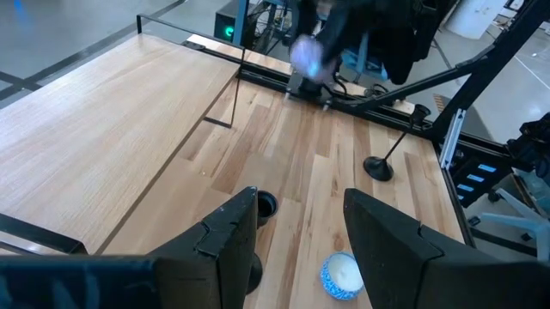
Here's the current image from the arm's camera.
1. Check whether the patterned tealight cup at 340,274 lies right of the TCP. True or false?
True
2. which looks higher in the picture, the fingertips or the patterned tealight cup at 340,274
The fingertips
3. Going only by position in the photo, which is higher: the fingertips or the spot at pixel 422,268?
The fingertips
